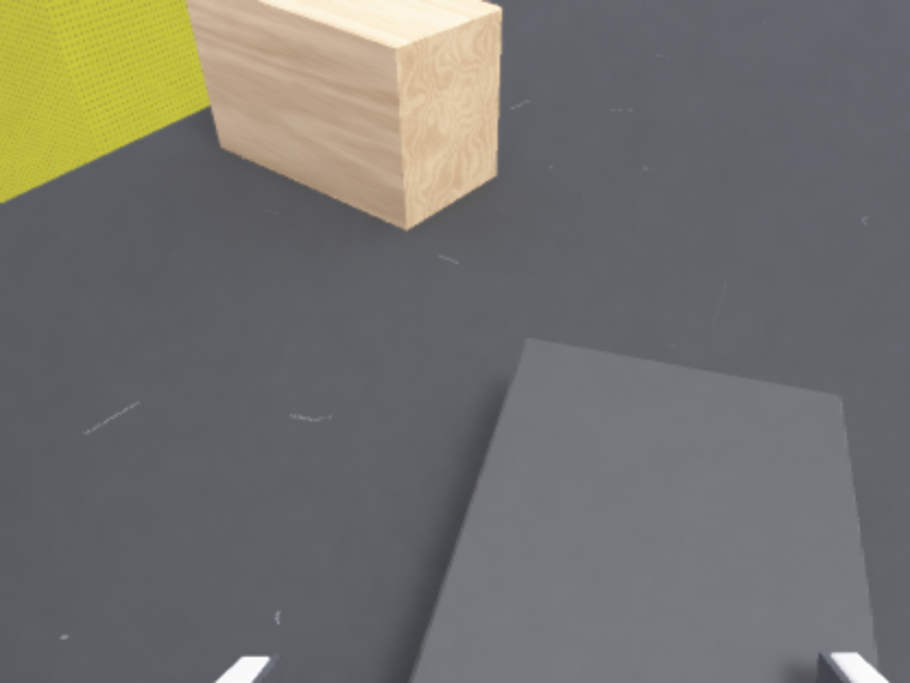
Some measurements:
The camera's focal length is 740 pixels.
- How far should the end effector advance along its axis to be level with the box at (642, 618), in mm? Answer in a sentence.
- Ignoring sideways offset, the box at (642, 618) is ahead of the fingertips along the gripper's pointing direction by 12 millimetres.
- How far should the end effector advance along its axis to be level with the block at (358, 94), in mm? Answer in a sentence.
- Ignoring sideways offset, the block at (358, 94) is ahead of the fingertips along the gripper's pointing direction by 136 millimetres.
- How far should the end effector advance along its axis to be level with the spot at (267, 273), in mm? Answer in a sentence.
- Ignoring sideways offset, the spot at (267, 273) is ahead of the fingertips along the gripper's pointing direction by 128 millimetres.
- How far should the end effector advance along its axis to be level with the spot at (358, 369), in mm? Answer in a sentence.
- Ignoring sideways offset, the spot at (358, 369) is ahead of the fingertips along the gripper's pointing direction by 95 millimetres.
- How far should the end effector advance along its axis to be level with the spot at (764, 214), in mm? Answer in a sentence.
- Ignoring sideways offset, the spot at (764, 214) is ahead of the fingertips along the gripper's pointing direction by 189 millimetres.
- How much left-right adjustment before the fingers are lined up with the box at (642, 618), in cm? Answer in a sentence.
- To be in line with the box at (642, 618), the fingertips should slide 1.7 centimetres right.
